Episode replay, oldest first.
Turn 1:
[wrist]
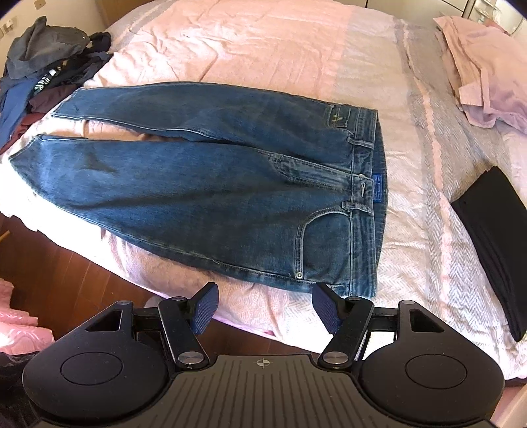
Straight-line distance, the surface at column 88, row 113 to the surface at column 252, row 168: 49.9 cm.
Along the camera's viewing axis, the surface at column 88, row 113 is 47.2 cm out.
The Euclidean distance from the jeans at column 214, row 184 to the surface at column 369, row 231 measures 25.1 cm.
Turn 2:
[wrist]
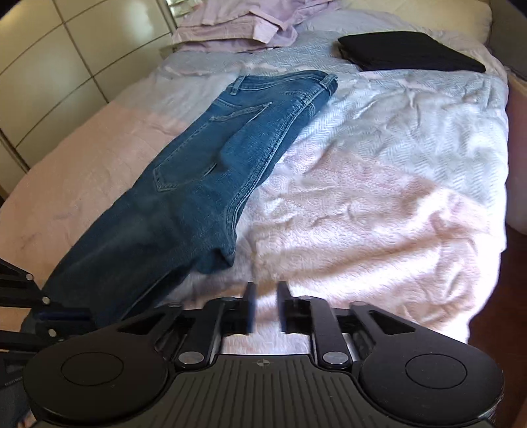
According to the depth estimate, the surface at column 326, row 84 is 29.7 cm from the camera.
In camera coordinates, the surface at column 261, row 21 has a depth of 51.6 cm.
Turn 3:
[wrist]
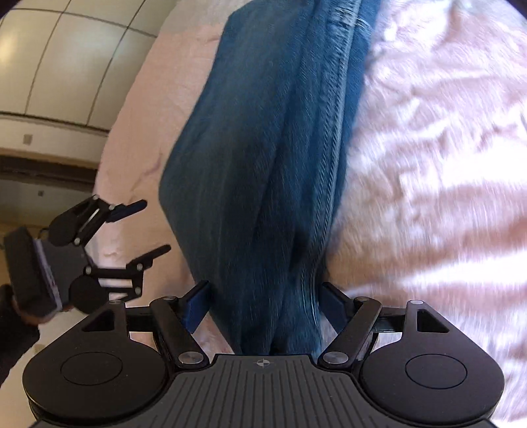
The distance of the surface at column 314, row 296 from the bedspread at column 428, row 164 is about 9.9 cm.
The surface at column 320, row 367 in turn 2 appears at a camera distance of 5.5 cm.
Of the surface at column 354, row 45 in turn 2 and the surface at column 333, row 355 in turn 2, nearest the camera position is the surface at column 333, row 355 in turn 2.
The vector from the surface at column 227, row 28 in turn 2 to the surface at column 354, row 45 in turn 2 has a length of 37.7 cm.
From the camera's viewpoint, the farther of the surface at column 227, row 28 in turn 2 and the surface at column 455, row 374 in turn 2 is the surface at column 227, row 28 in turn 2.
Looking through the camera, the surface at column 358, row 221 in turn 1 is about 36.0 cm away.
